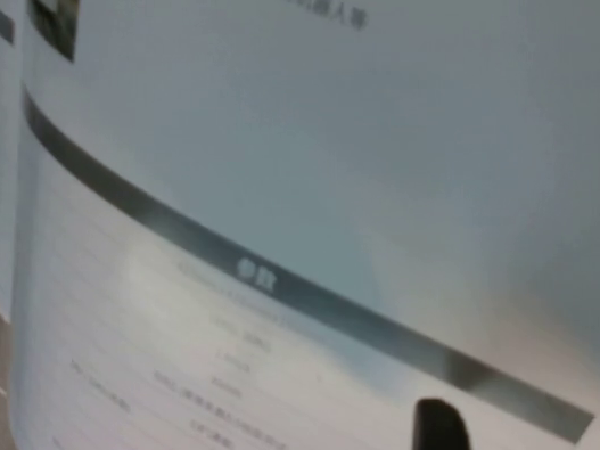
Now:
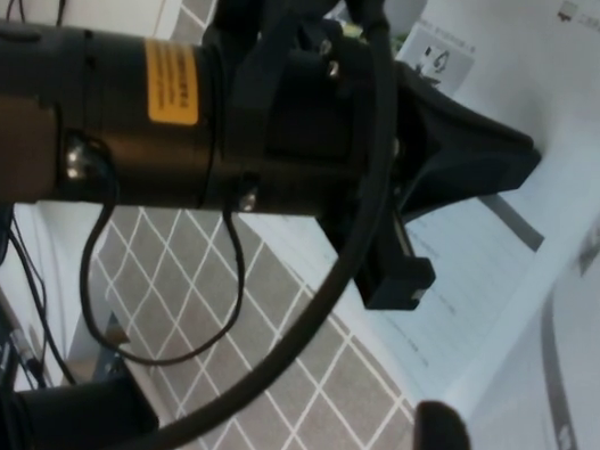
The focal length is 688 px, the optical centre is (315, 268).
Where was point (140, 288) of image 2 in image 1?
out of view
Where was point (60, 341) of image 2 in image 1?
out of view
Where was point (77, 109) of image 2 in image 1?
out of view
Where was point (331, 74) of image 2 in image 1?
out of view
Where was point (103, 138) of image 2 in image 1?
out of view
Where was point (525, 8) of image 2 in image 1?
out of view
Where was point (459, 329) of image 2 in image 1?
out of view
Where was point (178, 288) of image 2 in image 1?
out of view
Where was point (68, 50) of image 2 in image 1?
out of view
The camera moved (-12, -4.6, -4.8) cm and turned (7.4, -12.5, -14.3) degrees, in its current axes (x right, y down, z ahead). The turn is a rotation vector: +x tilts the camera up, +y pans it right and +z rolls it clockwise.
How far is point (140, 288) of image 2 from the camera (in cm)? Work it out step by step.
Match in image 1: out of view, so can't triangulate
Depth by eye ≈ 56.1 cm
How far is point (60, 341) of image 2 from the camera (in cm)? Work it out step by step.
Match in image 1: out of view, so can't triangulate
Depth by eye ≈ 68.9 cm
